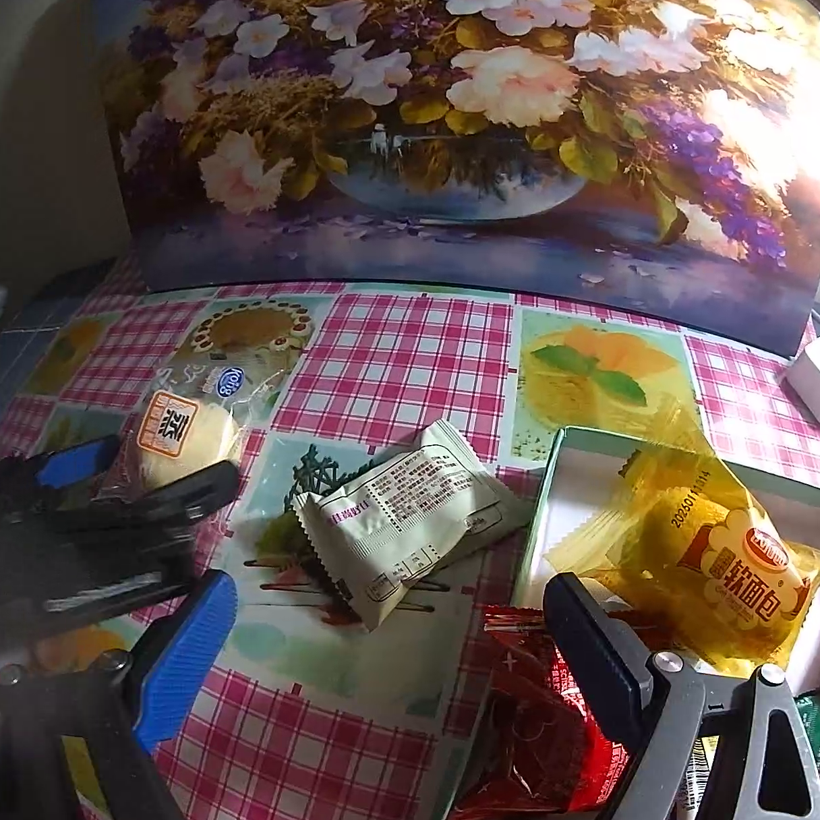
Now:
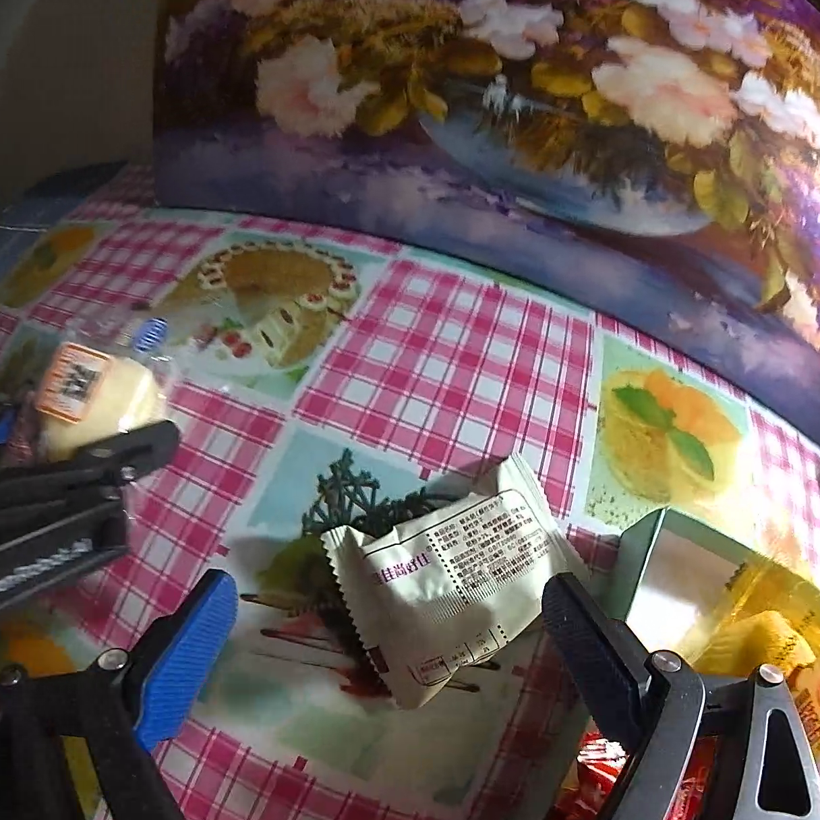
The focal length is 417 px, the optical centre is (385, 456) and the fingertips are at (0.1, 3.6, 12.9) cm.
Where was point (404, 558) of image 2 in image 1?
[350, 506]
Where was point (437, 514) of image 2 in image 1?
[373, 471]
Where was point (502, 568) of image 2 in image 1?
[428, 501]
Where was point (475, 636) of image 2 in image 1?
[410, 555]
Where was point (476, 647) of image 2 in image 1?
[412, 563]
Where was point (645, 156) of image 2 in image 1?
[511, 148]
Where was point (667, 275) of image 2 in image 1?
[565, 242]
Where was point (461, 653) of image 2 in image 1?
[400, 569]
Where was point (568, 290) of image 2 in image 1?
[486, 282]
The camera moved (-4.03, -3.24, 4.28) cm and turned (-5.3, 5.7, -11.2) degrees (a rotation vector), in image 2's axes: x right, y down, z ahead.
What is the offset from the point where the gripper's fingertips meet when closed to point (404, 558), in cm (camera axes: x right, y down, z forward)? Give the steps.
Same point in image 1: (350, 506)
Lens distortion: small
With the camera's turn undone = (350, 506) rotated by (5.3, -5.7, 11.2) degrees = (303, 456)
Shift in y = 456 - 558 = -102 px
Pixels from centre = 456 - 456 = 0 px
Depth = (focal length · move down - pixels from centre · move ahead) / shift = (417 · (-3.24) - 0 · 4.28) / (-102) = (-1351.08 - 0) / (-102) = -1351.08 / (-102) = 13.2 cm
Right of the camera = (x - centre x) · depth / focal length = (404 - 385) · 13.2 / 417 = 0.6 cm
Down from the camera = (y - centre y) · depth / focal length = (558 - 456) · 13.2 / 417 = 3.2 cm
Offset = (right, down, depth) - fingertips = (0.6, 3.2, 13.2) - (0.1, 3.6, 12.9) = (0.5, -0.4, 0.3) cm
Between the fingers? yes
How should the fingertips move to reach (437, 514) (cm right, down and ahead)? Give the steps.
Same point in image 1: (373, 471)
Lens distortion: small
With the camera's turn undone = (373, 471) rotated by (5.3, -5.7, 11.2) degrees = (332, 426)
Shift in x = 332 - 437 = -105 px
Pixels from centre = 332 - 385 = -53 px
Depth = (focal length · move right - pixels from centre · move ahead) / shift = (417 · (-4.03) - (-53) · 4.28) / (-105) = (-1680.51 - (-226.84)) / (-105) = -1453.67 / (-105) = 13.8 cm
Right of the camera = (x - centre x) · depth / focal length = (437 - 385) · 13.8 / 417 = 1.7 cm
Down from the camera = (y - centre y) · depth / focal length = (514 - 456) · 13.8 / 417 = 1.9 cm
Offset = (right, down, depth) - fingertips = (1.7, 1.9, 13.8) - (0.1, 3.6, 12.9) = (1.6, -1.7, 0.9) cm
Between the fingers? maybe
